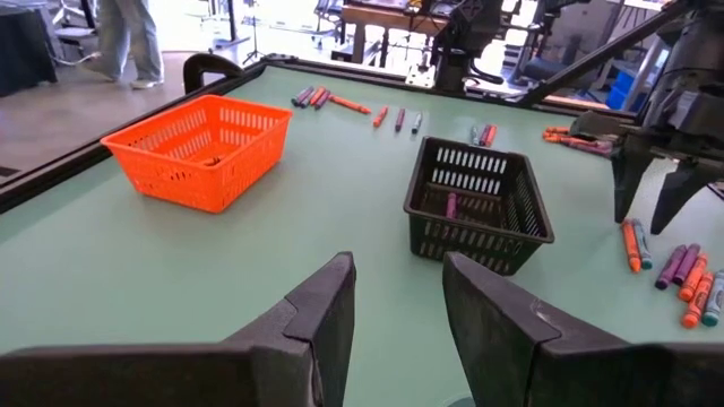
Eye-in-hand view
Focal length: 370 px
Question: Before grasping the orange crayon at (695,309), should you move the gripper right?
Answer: yes

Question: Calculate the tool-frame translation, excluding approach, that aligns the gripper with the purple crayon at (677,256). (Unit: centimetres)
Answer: right: 31.4; down: 12.4

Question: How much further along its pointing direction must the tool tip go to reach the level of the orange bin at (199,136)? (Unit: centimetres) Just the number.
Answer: 35.0

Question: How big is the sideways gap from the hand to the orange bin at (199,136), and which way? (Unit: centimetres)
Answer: left: 21.4

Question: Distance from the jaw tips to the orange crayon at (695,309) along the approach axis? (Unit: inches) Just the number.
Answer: 6.9

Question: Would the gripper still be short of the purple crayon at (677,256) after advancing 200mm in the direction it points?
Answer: yes

